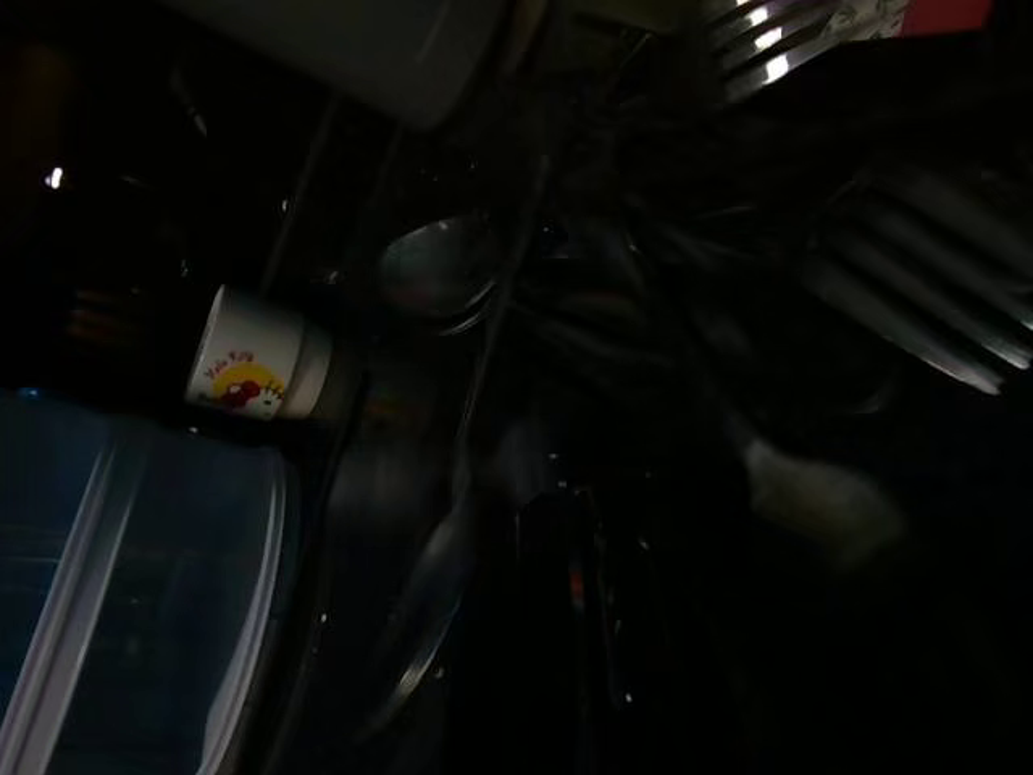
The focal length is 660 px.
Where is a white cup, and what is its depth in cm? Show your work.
Position in the image: (263, 362)
Edges: (200, 342), (323, 380)
Span in the image = sqrt((323 - 200)^2 + (380 - 342)^2) = 129 px
True span ≈ 8.0 cm
Distance = focal length * true span / span in the image = 660 * 8.0 / 129 = 40.9 cm
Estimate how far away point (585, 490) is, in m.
0.09
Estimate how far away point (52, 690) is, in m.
0.32
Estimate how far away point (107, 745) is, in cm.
36.2
